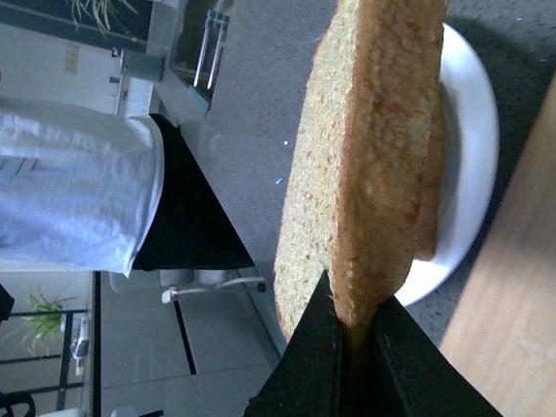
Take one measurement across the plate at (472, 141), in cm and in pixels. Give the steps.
True size ≈ 12.2 cm
Edges: (436, 289), (477, 56)
Apparent size = √((477 - 436)² + (289 - 56)²) = 237 px
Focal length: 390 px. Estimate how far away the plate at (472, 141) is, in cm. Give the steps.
Distance from the camera = focal length · true size / apparent size = 390 · 12.2 / 237 = 20.1 cm
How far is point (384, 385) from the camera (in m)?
0.068
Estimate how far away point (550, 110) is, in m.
0.179
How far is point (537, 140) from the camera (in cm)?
18.4
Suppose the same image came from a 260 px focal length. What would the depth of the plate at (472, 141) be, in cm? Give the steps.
Distance from the camera = focal length · true size / apparent size = 260 · 12.2 / 237 = 13.4 cm
